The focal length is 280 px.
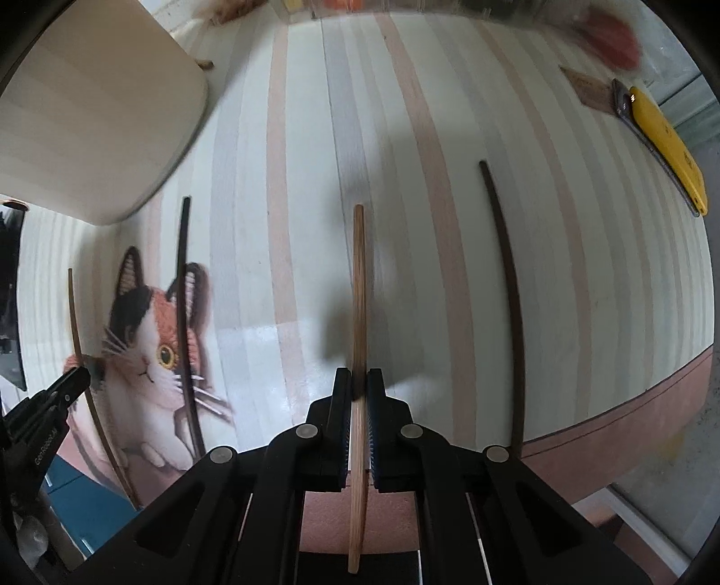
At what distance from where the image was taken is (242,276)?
0.146 metres

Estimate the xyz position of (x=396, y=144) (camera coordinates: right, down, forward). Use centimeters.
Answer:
(2.2, -9.2, 13.9)

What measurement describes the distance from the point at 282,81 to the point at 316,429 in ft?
0.690

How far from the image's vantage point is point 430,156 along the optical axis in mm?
138

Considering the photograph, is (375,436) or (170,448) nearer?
(375,436)

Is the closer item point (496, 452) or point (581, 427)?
point (496, 452)

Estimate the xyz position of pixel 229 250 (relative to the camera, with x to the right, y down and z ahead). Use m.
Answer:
(-0.075, -0.031, 0.147)

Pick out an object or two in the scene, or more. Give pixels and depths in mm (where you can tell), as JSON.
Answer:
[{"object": "striped cat mat", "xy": [562, 279], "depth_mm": 132}, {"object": "yellow utility knife", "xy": [665, 149]}]

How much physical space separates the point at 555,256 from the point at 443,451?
0.444 feet

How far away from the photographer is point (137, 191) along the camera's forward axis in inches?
5.36

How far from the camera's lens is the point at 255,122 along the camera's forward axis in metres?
0.146

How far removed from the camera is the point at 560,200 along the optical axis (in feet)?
0.432

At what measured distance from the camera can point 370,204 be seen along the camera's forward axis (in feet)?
0.461

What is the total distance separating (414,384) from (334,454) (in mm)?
81

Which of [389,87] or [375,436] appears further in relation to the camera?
[389,87]

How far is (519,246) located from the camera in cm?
13.5

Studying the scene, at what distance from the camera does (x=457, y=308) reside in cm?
13.7

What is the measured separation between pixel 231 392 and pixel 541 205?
8.55 inches
